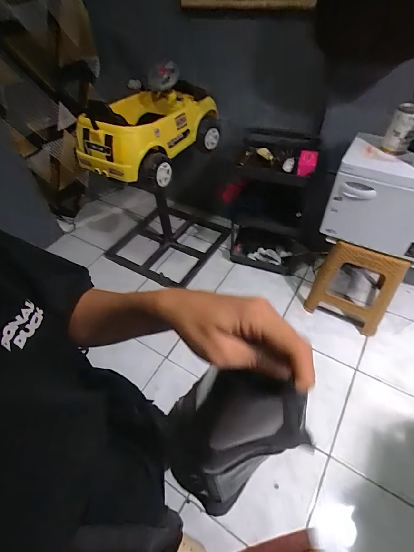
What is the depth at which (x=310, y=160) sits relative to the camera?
1294 millimetres

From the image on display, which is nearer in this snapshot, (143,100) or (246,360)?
(246,360)

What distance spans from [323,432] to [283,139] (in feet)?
4.231

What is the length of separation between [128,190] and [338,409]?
193.4 centimetres

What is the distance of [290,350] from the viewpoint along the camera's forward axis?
7.89 inches

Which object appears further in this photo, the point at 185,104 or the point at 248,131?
the point at 248,131

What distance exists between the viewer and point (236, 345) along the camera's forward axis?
22.0 cm

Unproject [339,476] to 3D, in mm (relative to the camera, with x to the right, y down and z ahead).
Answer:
(492, 745, 1080)

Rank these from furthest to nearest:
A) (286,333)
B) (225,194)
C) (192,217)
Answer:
(192,217) → (225,194) → (286,333)

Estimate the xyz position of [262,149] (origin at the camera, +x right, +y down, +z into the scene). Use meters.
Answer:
(0.263, -0.595, 1.369)

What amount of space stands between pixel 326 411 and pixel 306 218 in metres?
0.899

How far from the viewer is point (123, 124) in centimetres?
109.7

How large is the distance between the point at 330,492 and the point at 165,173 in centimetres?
137.7

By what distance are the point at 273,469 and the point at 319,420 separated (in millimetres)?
259

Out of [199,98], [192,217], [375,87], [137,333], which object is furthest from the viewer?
[192,217]

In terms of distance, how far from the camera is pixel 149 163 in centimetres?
117.8

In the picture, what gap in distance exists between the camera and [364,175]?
999 millimetres

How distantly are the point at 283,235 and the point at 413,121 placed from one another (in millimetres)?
721

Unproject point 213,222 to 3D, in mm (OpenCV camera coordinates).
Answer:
(48, -370, 2010)

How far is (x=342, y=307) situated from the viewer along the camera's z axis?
1.454 meters

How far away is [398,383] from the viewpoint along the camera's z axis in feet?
4.259

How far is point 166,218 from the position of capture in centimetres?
202.5

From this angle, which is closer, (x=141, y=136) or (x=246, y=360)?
(x=246, y=360)
